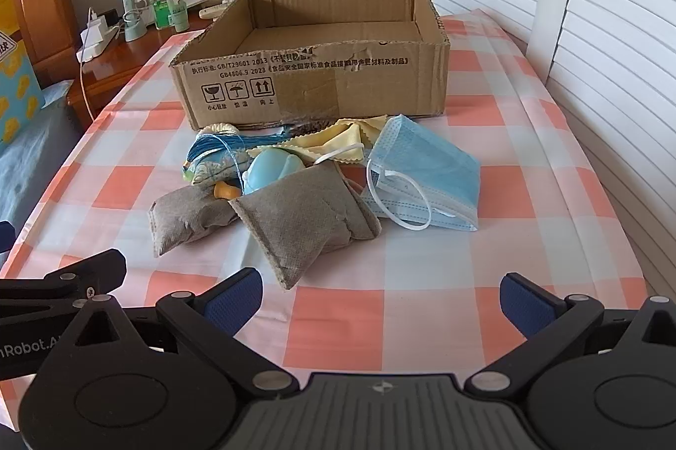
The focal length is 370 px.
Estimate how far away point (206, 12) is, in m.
0.711
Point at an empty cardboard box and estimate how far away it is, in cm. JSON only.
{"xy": [320, 81], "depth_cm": 31.2}
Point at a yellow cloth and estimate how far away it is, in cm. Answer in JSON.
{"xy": [340, 140], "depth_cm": 26.7}
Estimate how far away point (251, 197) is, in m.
0.229
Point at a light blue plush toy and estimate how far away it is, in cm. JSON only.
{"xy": [270, 167], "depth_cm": 24.1}
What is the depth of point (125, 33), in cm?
68.8
